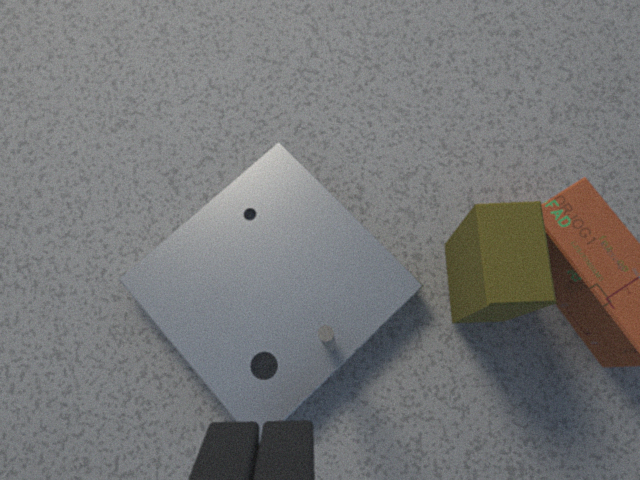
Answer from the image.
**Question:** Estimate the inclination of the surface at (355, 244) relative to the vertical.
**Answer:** approximately 90 degrees

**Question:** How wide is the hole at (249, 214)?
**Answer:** approximately 0.2 inches

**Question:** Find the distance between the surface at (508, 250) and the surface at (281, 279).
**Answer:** approximately 3.2 inches

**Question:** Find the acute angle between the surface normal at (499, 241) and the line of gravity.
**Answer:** approximately 0 degrees

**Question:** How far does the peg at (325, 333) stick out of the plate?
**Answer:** approximately 2.1 inches

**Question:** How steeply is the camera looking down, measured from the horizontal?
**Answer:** approximately 75 degrees

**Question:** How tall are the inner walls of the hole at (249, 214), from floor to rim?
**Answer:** approximately 0.3 inches

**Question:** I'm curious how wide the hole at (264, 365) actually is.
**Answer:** approximately 0.4 inches

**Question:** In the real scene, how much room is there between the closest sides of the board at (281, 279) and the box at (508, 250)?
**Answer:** approximately 0.4 inches

